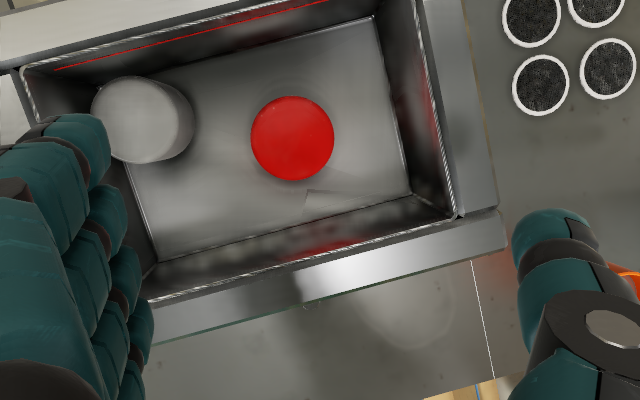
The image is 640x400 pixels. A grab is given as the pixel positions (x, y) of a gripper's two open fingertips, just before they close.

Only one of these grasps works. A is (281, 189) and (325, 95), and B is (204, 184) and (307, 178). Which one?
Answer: A

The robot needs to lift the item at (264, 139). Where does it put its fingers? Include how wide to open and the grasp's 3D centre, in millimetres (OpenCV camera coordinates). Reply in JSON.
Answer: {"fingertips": [[239, 143], [343, 132]], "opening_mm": 85, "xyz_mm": [-23, -51, 342]}

